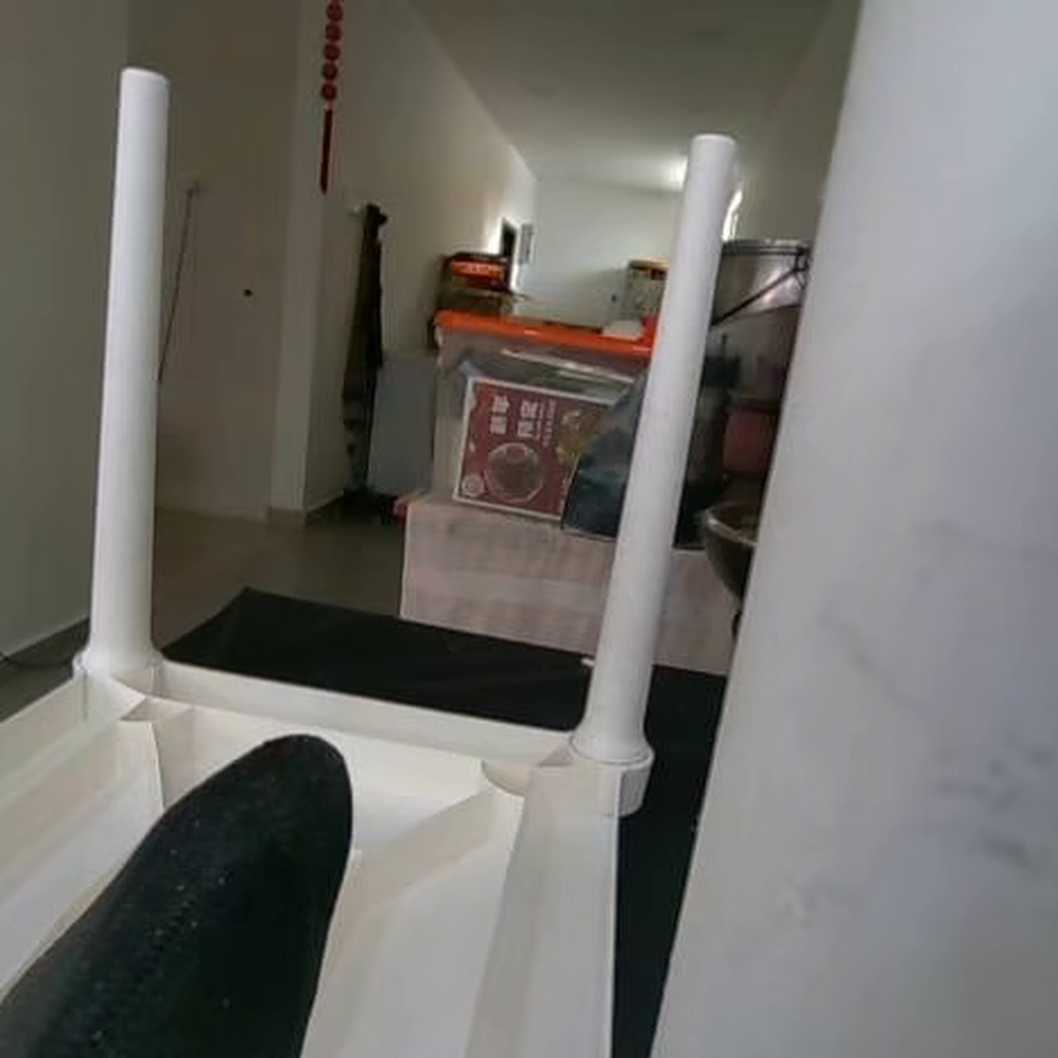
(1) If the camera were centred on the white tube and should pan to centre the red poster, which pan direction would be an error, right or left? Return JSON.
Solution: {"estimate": "left"}
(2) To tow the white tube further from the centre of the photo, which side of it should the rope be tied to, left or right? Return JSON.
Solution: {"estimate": "left"}
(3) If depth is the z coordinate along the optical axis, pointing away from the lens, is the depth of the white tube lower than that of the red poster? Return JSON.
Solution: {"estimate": "yes"}
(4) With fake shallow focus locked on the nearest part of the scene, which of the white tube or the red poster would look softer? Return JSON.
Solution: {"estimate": "the red poster"}
